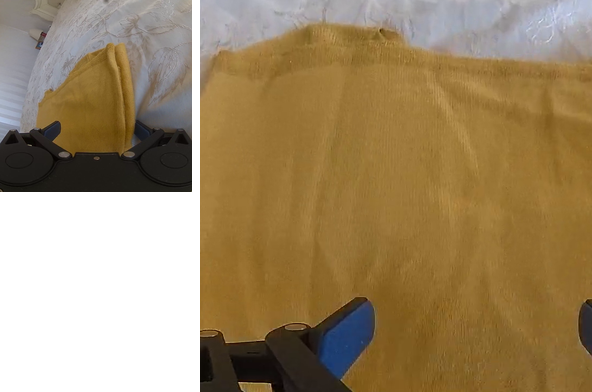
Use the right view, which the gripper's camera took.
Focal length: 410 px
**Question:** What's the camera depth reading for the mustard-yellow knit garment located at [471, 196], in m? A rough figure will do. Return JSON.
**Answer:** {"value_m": 0.21}

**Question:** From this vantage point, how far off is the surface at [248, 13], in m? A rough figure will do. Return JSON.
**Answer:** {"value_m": 0.30}

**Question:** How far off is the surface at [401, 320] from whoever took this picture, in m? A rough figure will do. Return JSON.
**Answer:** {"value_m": 0.18}

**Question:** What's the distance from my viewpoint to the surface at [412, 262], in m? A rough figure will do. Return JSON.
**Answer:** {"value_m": 0.19}

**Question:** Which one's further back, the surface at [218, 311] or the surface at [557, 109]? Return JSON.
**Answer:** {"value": "surface at [557, 109]"}

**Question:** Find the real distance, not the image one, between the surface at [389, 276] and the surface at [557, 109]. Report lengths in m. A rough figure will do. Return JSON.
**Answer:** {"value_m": 0.15}

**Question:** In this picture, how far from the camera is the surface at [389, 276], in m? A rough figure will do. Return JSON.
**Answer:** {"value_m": 0.19}

